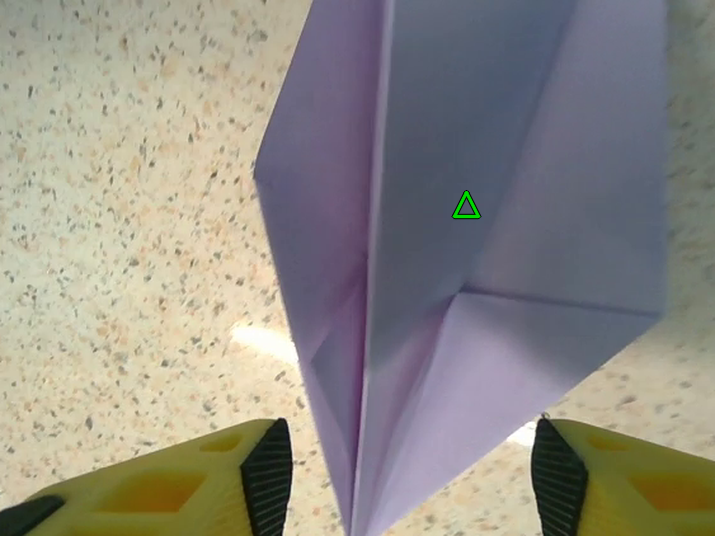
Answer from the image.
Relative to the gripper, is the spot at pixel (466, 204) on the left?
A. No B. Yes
A
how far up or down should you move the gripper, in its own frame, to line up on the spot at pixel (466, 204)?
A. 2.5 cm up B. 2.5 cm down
A
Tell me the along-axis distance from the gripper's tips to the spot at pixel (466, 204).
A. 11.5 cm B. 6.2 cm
B
